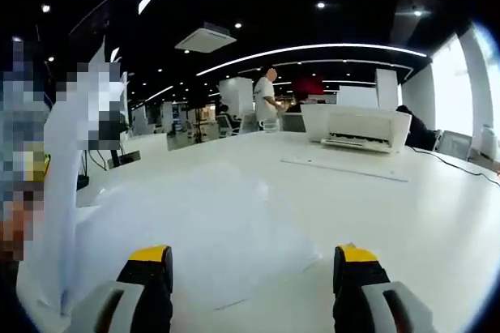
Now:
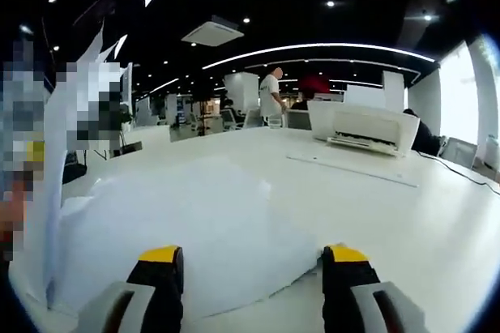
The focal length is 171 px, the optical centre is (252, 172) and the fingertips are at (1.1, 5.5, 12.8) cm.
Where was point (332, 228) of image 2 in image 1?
[328, 229]
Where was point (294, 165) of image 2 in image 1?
[290, 168]
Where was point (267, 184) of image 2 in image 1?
[265, 185]
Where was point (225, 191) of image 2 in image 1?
[225, 196]
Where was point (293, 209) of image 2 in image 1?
[289, 210]
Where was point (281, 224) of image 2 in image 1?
[278, 224]
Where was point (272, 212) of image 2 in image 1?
[270, 213]
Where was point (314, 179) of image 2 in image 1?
[308, 181]
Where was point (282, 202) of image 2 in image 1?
[279, 203]
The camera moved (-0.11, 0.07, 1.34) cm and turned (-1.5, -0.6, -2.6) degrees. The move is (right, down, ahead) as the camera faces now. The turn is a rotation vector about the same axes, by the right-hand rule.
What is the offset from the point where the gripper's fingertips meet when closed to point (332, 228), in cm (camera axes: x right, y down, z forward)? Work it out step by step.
Same point in image 1: (328, 229)
Lens distortion: too large to triangulate
Depth by eye ~ 14.0 cm
Right of the camera ~ 7.4 cm
Down from the camera ~ 5.3 cm
Offset = (right, down, depth) - fingertips = (7.4, 5.3, 14.0) - (1.1, 5.5, 12.8) = (6.3, -0.2, 1.2) cm
Between the fingers? no
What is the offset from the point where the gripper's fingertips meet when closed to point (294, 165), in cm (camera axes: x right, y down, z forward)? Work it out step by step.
Same point in image 1: (290, 168)
Lens distortion: small
Corrected for the turn = (290, 168) rotated by (1.5, 0.6, 2.6) degrees = (292, 165)
Disparity in x = 292 - 294 = -2 px, too small to triangulate
Depth by eye ~ 31.2 cm
Right of the camera ~ 7.9 cm
Down from the camera ~ -1.2 cm
Offset = (right, down, depth) - fingertips = (7.9, -1.2, 31.2) - (1.1, 5.5, 12.8) = (6.8, -6.7, 18.4) cm
Between the fingers? no
